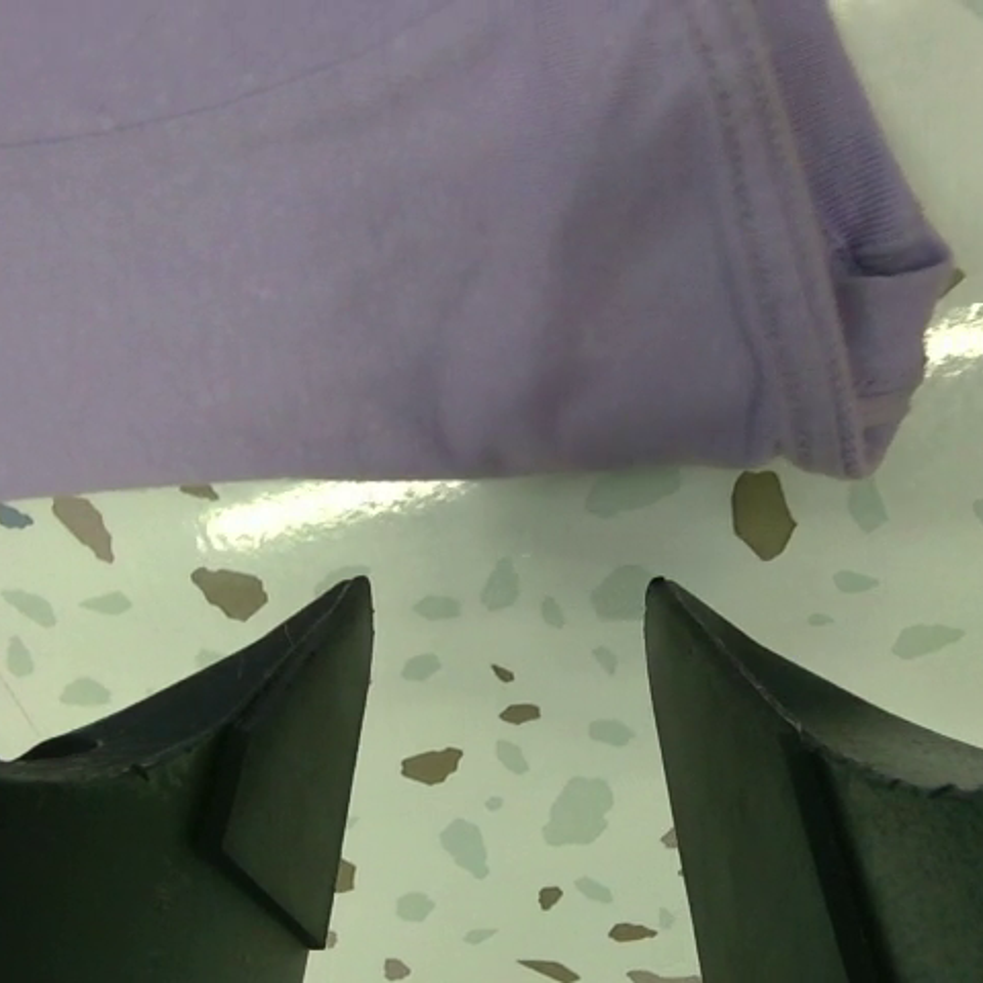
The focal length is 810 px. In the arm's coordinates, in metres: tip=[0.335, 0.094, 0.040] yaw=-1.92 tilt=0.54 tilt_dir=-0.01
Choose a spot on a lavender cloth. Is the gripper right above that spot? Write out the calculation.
Lavender cloth: at (166, 240)
Going straight down, the gripper lands at: (535, 534)
Gap right in the picture ~ -0.078 m
Gap up in the picture ~ 0.061 m
Picture right, in the arm's axes = (cos(yaw), sin(yaw)) = (cos(-1.92), sin(-1.92)) = (-0.342, -0.940)
Picture up, in the arm's axes = (-sin(yaw), cos(yaw)) = (0.940, -0.342)
Move = gap right * picture right + gap up * picture up = -0.078 * (-0.342, -0.940) + 0.061 * (0.940, -0.342) = (0.084, 0.052) m
New position = tip + move = (0.335, 0.094) + (0.084, 0.052) = (0.419, 0.146) m
Distance to move = sqrt(0.084**2 + 0.052**2) = 0.099 m
Lined up (within 0.02 m)? 0.099 >= 0.02, so no
